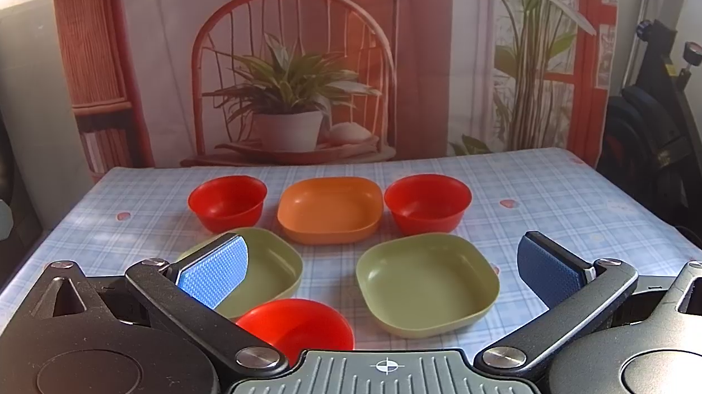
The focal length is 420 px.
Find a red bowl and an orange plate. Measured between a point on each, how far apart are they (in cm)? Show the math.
Red bowl: at (427, 202), depth ≈ 59.3 cm
Orange plate: at (318, 209), depth ≈ 60.9 cm
Difference across the image ≈ 16.0 cm
Depth difference = 60.9 − 59.3 = 1.6 cm
Straight-line distance = √(difference across the image² + depth difference²) = √(16.0² + 1.6²) = 16.1 cm
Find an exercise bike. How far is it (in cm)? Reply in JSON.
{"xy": [651, 151], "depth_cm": 83.4}
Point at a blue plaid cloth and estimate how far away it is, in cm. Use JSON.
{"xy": [542, 189], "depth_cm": 64.8}
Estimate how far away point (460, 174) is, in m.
0.711
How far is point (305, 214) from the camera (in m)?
0.597
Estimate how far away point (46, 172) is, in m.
1.205
